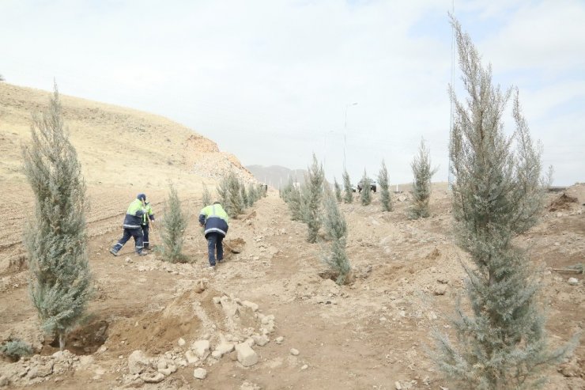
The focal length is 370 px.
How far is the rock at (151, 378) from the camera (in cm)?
416.4
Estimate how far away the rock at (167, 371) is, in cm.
431.6
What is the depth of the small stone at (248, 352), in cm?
460.5
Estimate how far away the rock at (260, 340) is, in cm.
512.9
